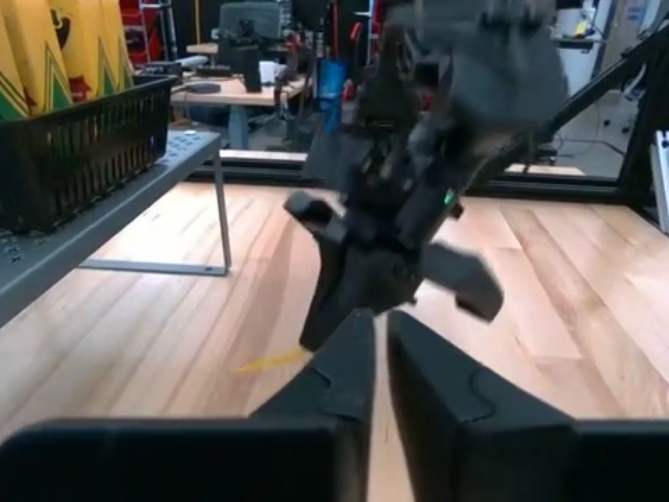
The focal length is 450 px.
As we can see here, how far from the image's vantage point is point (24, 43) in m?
0.195

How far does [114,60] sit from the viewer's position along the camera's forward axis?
259 millimetres

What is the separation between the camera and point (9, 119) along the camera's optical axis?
17.8cm

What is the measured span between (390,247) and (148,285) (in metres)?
0.255

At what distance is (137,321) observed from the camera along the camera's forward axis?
0.377 metres

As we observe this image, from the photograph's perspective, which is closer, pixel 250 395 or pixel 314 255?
pixel 250 395

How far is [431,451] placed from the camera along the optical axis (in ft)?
0.231

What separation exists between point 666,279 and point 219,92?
5.672ft

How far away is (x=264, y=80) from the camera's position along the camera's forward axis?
200.8 centimetres

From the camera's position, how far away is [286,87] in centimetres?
205.7

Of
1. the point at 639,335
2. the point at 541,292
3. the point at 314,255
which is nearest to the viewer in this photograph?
the point at 639,335

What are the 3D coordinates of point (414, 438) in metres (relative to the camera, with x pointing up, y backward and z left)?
(-0.034, -0.080, -0.014)

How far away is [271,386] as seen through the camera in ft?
1.023

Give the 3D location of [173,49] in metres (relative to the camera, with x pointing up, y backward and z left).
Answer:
(1.793, -4.031, 1.433)

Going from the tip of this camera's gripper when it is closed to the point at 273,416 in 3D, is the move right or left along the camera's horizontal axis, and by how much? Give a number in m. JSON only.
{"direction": "left", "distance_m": 0.020}

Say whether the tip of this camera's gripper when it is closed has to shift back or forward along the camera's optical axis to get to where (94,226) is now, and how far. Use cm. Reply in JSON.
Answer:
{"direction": "forward", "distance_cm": 11.0}

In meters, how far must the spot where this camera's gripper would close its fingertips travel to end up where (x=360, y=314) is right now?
0.011

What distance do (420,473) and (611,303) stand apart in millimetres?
416

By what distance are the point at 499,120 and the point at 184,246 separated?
369 millimetres

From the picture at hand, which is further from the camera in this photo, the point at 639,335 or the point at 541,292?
the point at 541,292

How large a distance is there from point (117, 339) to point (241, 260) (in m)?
0.153

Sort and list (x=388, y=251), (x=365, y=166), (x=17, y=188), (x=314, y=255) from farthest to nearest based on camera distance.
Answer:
(x=314, y=255)
(x=388, y=251)
(x=365, y=166)
(x=17, y=188)

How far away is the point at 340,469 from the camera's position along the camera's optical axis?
0.124 ft

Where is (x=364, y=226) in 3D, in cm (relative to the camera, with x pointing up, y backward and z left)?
(1.6, -29.5, -2.0)

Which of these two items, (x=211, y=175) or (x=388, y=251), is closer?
(x=388, y=251)

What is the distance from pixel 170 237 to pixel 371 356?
0.477 meters

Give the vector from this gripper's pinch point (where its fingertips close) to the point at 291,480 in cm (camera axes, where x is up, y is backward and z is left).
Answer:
(0.2, 7.4, 1.5)
